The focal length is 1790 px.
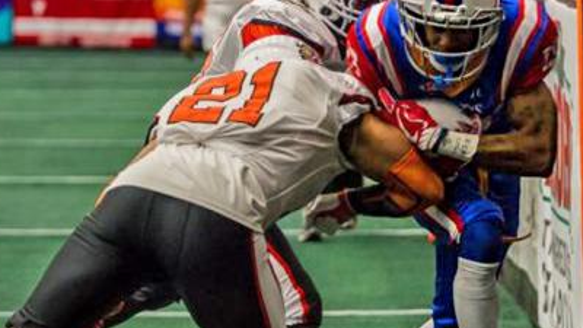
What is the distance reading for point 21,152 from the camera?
44.1ft

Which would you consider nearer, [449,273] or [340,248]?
[449,273]

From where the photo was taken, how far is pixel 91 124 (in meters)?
15.0

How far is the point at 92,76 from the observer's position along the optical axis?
63.4ft

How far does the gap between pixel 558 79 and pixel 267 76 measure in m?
2.62

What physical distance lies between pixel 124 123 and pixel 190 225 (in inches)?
433

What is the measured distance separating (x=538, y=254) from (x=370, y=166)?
310 centimetres

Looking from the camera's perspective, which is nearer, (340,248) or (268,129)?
(268,129)

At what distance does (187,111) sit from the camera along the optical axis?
14.7 ft

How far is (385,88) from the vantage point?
5395 mm

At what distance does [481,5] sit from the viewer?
5.03 meters

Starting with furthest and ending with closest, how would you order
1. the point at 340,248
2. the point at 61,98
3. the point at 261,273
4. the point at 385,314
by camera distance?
the point at 61,98 → the point at 340,248 → the point at 385,314 → the point at 261,273

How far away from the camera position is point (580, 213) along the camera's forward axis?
236 inches

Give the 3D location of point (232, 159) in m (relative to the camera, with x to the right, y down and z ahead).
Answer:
(-0.14, -0.01, 4.36)

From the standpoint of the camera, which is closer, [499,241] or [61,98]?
[499,241]

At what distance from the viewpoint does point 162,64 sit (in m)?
20.5

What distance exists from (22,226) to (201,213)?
6.15m

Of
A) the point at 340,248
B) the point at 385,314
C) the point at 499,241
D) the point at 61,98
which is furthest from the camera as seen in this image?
the point at 61,98

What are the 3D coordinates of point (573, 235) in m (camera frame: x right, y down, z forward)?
(1.01, 0.26, 6.43)

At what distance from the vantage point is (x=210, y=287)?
4.30 m

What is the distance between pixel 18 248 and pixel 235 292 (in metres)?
5.47

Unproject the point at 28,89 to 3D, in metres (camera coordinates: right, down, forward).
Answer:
(-2.62, -0.74, 17.88)

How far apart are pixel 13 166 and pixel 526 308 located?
5.63 metres
